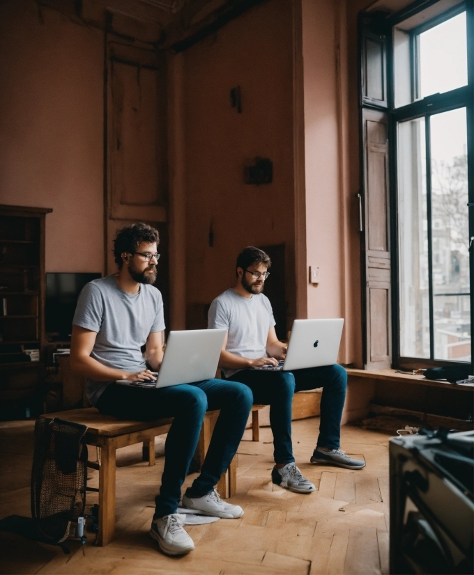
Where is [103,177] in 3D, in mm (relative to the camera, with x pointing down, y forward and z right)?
(-1229, 5824, -1495)

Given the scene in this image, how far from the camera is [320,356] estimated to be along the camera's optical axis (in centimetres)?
293

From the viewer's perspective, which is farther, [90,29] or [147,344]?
[90,29]

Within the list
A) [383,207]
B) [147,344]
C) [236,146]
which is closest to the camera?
[147,344]

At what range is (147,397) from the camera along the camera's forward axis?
7.16ft

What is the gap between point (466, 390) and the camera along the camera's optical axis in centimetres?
355

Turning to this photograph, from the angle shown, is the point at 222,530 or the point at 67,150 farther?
the point at 67,150

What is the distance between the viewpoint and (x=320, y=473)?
291 centimetres

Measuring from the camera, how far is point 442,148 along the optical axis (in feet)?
13.6

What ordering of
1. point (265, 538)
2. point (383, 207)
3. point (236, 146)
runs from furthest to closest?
point (236, 146) > point (383, 207) > point (265, 538)

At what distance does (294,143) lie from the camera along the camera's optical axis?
4.35m

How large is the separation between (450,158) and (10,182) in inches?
163

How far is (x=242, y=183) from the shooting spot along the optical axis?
516 centimetres

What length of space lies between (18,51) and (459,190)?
473 cm

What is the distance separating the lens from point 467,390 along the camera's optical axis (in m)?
3.45

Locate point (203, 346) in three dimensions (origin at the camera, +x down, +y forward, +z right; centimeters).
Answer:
(25, 224, -14)

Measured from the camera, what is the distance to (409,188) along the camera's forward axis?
462cm

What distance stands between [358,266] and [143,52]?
12.3ft

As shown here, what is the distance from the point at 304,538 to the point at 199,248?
4.05 metres

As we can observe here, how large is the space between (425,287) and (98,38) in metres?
4.42

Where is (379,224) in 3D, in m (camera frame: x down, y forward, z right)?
(-0.53, 4.36, 1.19)

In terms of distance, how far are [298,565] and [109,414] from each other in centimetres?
100

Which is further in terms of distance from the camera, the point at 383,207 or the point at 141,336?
the point at 383,207
